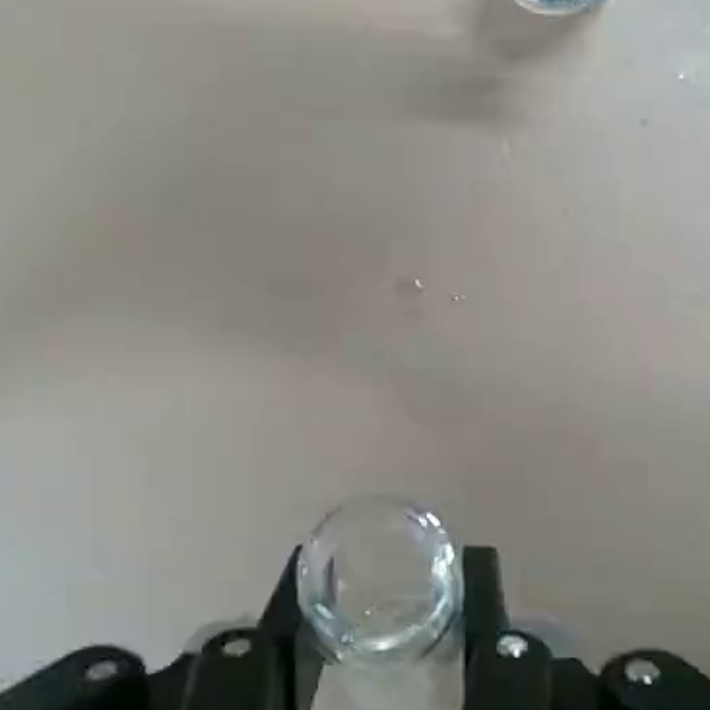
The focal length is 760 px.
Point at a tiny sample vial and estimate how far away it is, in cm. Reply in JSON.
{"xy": [381, 584], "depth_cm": 12.8}
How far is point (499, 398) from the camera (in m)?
0.33
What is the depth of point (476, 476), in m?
0.32
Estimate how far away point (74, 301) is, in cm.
35.5
